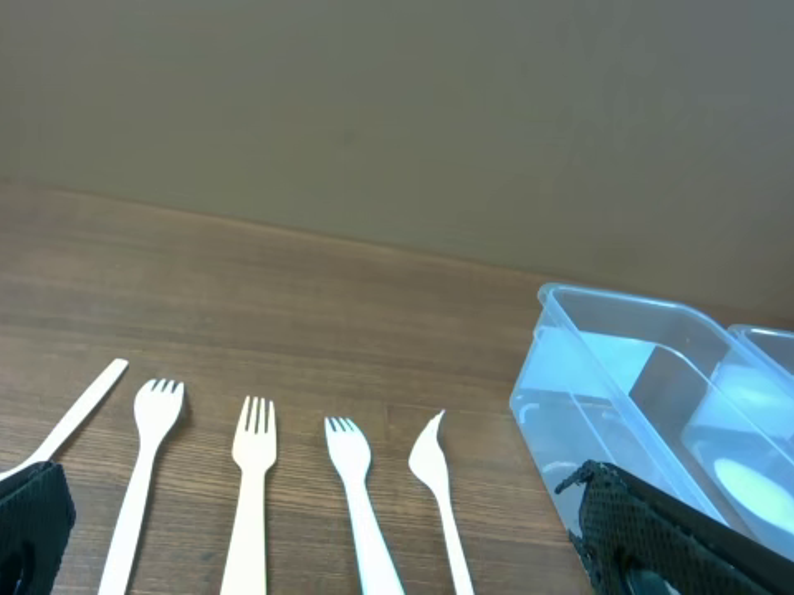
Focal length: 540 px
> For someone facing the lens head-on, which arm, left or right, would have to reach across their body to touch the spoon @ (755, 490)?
right
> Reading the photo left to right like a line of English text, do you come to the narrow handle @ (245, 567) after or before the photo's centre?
before
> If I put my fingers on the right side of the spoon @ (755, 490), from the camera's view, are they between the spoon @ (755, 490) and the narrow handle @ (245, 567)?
no
